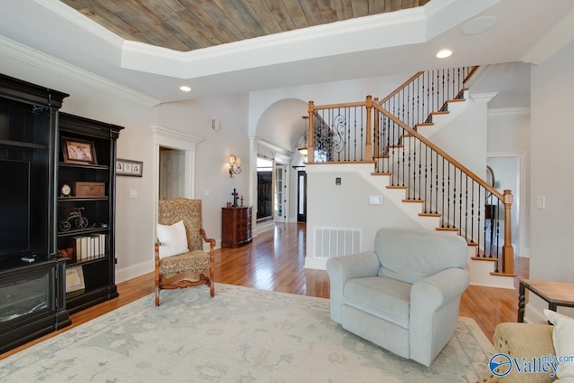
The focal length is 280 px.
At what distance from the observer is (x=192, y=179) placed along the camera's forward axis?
5.05m

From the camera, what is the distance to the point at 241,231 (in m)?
6.04

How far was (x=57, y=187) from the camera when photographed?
2.60 m

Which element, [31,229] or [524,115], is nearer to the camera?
[31,229]

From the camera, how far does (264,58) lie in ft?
9.88

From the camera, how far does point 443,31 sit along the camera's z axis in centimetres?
234

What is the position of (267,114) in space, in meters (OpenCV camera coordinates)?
(-0.53, -2.06, 7.33)

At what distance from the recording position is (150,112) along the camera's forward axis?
4.16 metres

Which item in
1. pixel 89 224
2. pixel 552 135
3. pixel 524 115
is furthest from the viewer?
pixel 524 115

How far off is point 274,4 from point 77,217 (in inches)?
120

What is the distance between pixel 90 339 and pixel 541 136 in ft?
14.5

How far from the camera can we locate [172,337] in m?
2.34

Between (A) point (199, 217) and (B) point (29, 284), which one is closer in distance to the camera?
(B) point (29, 284)

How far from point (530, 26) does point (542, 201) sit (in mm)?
1525

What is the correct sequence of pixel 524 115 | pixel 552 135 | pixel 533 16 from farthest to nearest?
pixel 524 115 → pixel 552 135 → pixel 533 16

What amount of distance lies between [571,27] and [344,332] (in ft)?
10.0

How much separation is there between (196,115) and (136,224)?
2.29 metres

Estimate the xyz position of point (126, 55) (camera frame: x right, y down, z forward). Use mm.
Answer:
(-1806, -1528, 3098)

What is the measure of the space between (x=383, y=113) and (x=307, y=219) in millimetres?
2044

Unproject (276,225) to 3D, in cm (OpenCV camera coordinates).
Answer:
(-38, 119, 964)

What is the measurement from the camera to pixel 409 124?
5942 millimetres

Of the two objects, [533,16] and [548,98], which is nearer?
[533,16]

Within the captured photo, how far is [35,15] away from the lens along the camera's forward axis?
2311 mm
